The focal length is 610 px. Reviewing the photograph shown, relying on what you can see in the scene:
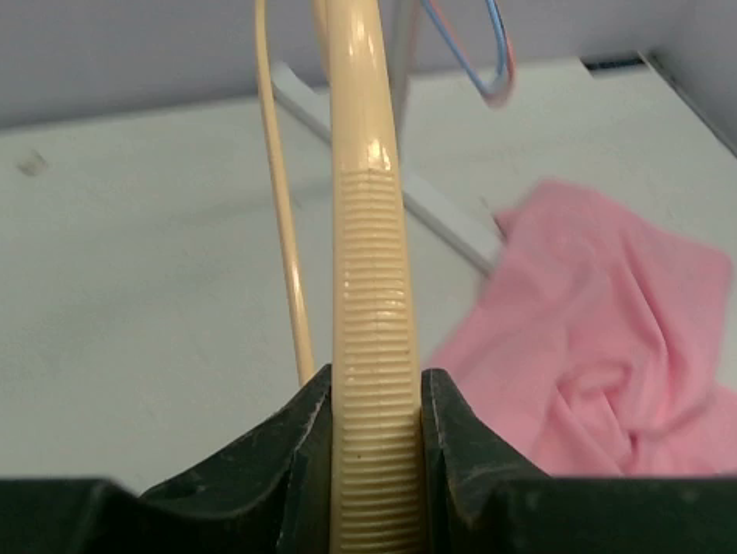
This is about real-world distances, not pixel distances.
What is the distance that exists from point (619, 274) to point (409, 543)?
23.13 inches

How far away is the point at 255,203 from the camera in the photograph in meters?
0.62

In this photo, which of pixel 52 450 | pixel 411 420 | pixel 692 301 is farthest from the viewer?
pixel 692 301

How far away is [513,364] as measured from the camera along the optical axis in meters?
0.55

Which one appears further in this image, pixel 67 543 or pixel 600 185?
pixel 600 185

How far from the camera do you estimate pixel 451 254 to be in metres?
0.62

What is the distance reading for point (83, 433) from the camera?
0.47m

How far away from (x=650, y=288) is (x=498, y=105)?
0.28 metres

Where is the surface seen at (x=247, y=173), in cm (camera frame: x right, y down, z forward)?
(-12.3, -10.6, 64.3)

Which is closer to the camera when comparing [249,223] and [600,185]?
[249,223]

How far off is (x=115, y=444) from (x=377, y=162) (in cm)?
42.2

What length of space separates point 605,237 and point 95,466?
53.8 centimetres

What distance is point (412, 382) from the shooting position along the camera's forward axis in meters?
0.11

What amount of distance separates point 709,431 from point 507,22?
0.56m

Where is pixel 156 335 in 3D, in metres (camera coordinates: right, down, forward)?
(-0.179, 0.050, 0.527)

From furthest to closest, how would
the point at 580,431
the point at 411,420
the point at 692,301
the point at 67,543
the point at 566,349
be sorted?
1. the point at 692,301
2. the point at 566,349
3. the point at 580,431
4. the point at 411,420
5. the point at 67,543

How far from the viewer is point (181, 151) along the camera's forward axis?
64.7 centimetres

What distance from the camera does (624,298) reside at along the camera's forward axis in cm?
61.3

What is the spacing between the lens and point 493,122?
74.1cm

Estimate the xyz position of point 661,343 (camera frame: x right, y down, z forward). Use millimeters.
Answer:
(290, 65, 582)

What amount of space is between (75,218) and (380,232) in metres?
0.54

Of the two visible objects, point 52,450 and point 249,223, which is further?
point 249,223

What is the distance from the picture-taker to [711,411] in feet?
1.80
